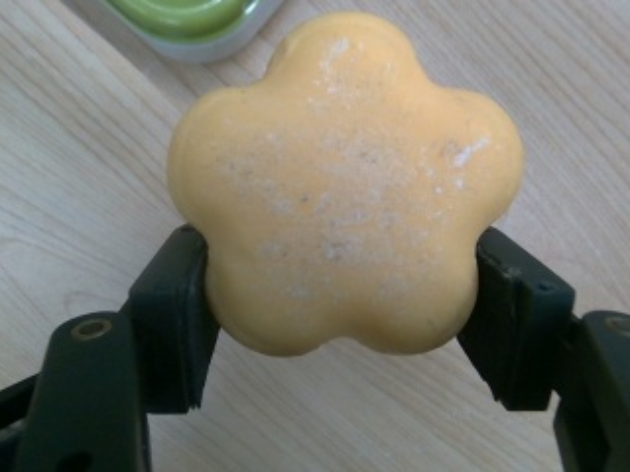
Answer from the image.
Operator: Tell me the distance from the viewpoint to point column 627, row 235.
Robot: 0.156 m.
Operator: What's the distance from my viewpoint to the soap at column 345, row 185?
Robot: 0.069 m.
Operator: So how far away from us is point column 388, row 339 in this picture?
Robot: 0.076 m.
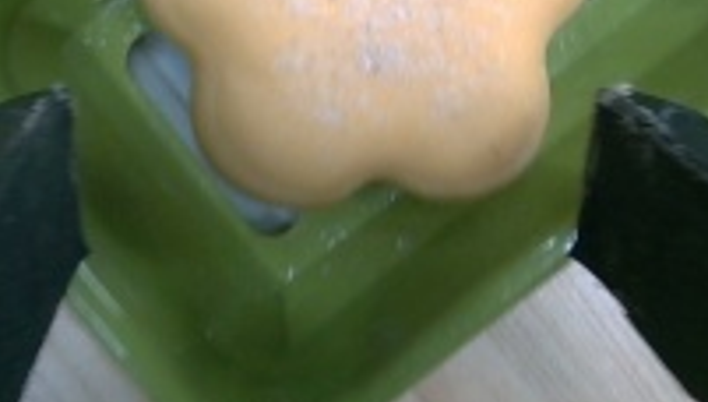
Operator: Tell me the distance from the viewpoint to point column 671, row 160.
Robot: 0.080 m.
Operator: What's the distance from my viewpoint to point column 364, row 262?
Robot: 0.139 m.
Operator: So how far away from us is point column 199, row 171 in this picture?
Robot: 0.138 m.
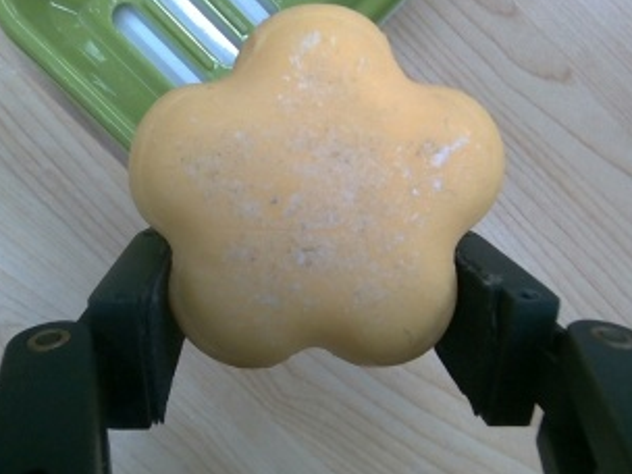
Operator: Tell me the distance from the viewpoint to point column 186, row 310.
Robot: 0.076 m.
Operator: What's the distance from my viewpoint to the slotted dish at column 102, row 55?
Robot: 0.140 m.
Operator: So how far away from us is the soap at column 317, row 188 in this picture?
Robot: 0.070 m.
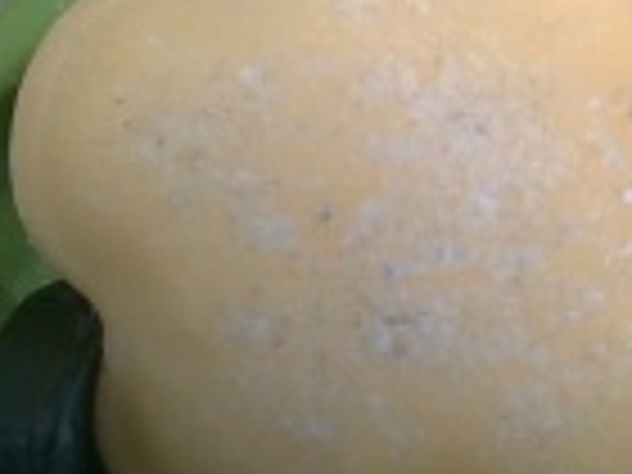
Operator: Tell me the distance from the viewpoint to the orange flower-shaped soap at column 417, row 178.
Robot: 0.067 m.
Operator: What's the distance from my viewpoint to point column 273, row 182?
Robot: 0.068 m.
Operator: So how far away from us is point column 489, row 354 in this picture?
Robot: 0.069 m.
